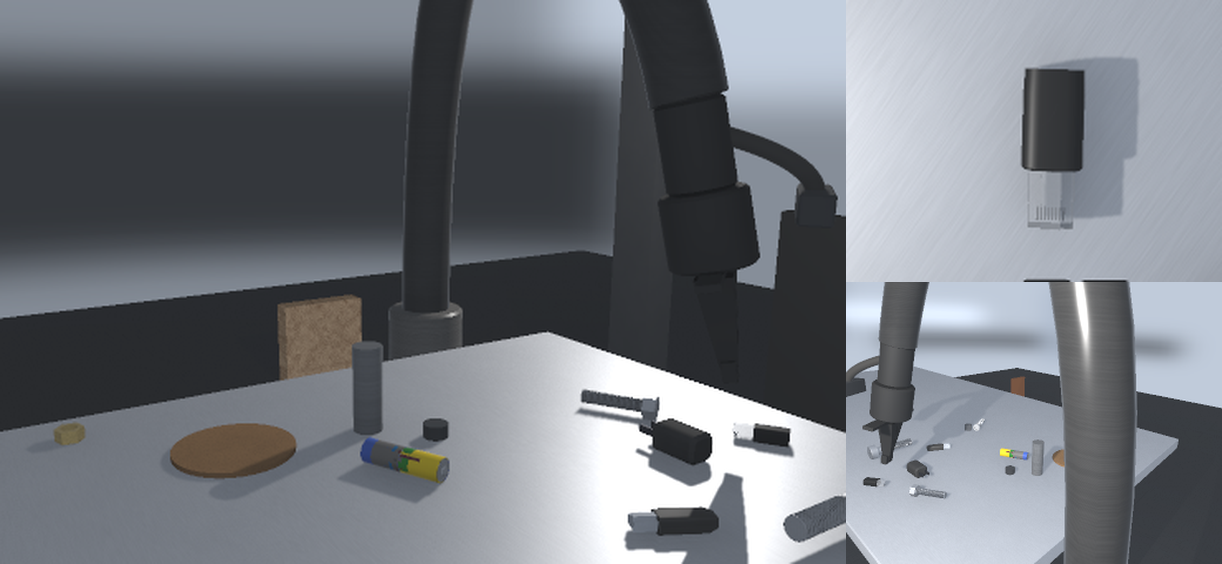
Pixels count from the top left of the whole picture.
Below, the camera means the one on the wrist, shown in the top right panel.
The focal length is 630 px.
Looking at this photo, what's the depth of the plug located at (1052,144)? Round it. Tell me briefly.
Somewhere near 16 cm.
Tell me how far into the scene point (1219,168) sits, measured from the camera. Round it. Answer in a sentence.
It's roughly 17 cm from the lens.
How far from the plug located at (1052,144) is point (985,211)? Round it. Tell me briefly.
roughly 3 cm
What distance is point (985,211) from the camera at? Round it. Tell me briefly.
Maybe 18 cm.
